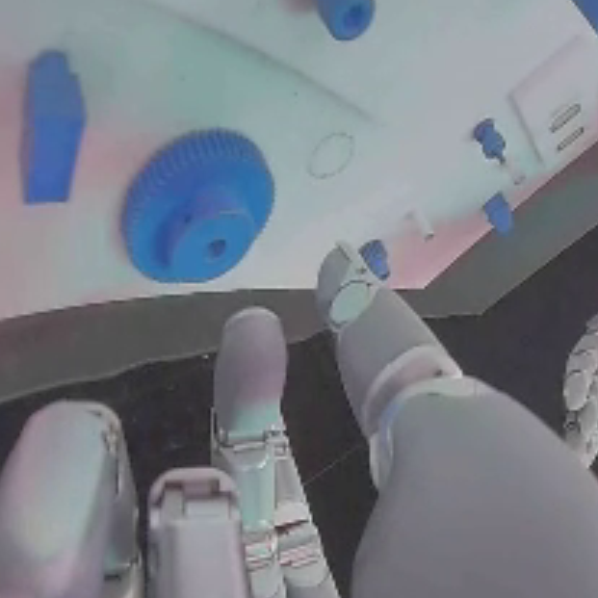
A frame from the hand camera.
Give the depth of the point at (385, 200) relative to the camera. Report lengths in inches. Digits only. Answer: 9.5
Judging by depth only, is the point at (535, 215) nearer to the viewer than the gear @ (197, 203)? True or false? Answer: false
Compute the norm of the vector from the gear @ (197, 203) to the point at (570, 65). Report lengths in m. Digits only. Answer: 0.203
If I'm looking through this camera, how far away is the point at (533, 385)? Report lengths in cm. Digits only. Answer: 83.7
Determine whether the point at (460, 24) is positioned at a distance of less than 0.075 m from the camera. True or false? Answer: false
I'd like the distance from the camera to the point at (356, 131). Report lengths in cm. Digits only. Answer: 17.8
